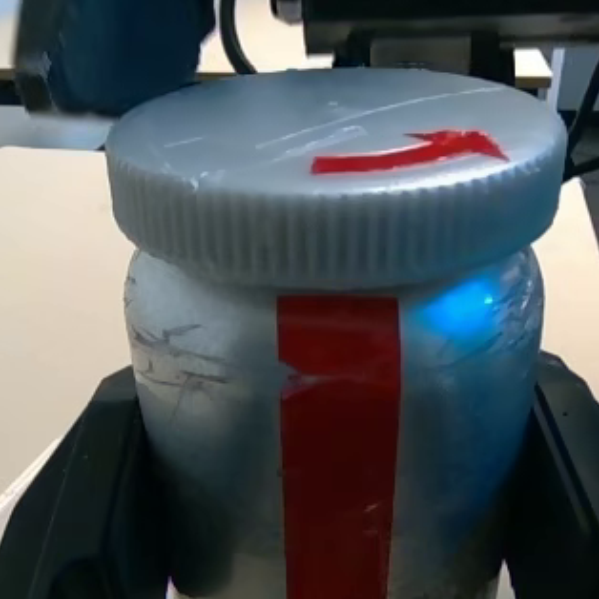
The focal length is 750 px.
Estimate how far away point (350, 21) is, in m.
0.152
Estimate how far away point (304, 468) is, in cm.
8.7
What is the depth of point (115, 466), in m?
0.093
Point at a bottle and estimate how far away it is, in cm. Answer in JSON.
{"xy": [332, 435], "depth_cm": 8.4}
